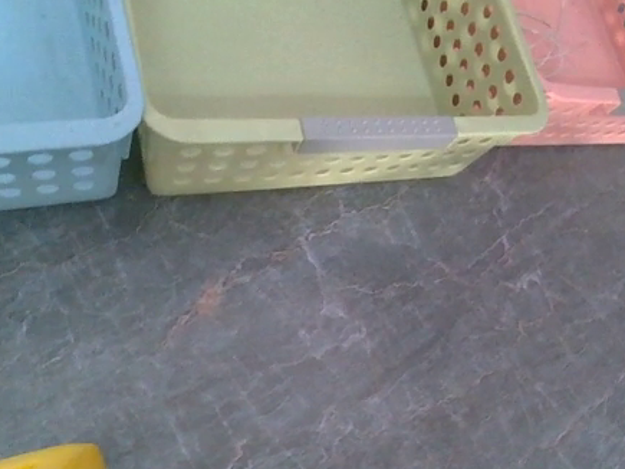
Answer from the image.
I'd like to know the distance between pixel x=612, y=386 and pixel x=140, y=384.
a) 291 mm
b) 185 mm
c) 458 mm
a) 291 mm

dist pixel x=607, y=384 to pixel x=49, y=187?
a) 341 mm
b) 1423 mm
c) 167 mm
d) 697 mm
a) 341 mm

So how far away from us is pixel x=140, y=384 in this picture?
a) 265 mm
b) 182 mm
a) 265 mm

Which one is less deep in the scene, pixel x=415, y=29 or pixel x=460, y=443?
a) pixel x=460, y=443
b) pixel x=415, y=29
a) pixel x=460, y=443

